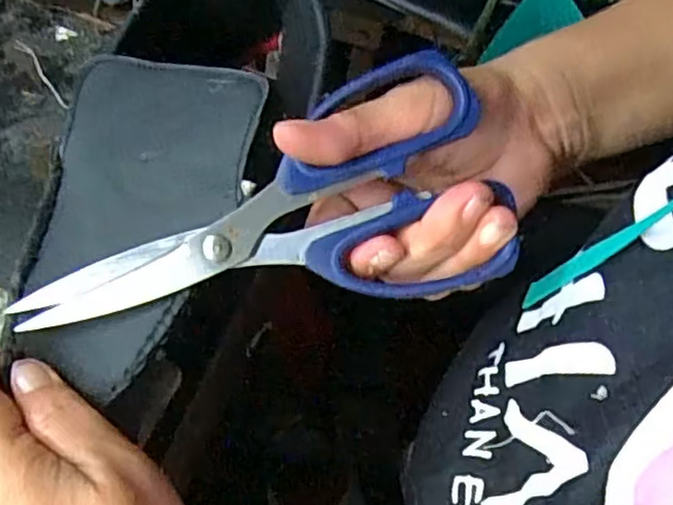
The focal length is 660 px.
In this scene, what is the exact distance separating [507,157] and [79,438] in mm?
194

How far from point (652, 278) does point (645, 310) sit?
11mm

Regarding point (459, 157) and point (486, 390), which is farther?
point (486, 390)

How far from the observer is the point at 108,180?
0.900 ft

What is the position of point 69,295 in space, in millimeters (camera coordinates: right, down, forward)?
(-102, 17, 245)

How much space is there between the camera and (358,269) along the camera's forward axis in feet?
0.809

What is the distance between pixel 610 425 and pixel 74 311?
193mm

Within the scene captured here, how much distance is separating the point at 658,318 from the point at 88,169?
22.5cm

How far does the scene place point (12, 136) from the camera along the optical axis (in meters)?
0.369

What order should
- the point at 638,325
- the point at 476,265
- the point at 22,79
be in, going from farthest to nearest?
the point at 22,79 > the point at 476,265 > the point at 638,325

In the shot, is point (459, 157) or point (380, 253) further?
point (459, 157)

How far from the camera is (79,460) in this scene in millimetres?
212

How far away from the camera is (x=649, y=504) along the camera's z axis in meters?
0.198

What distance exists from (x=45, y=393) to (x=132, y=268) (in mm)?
54

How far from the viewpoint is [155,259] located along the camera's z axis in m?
0.246

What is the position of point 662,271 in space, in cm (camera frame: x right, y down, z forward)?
(10.5, 0.6, 22.0)

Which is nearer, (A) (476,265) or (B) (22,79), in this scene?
(A) (476,265)

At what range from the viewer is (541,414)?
257mm

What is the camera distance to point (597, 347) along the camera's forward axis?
9.34 inches

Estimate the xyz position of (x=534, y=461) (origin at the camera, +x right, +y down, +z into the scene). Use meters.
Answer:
(0.074, 0.079, 0.254)

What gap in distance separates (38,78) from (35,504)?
10.96 inches

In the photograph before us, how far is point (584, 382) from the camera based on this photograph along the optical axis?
241 millimetres

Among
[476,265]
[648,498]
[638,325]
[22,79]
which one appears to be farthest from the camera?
[22,79]
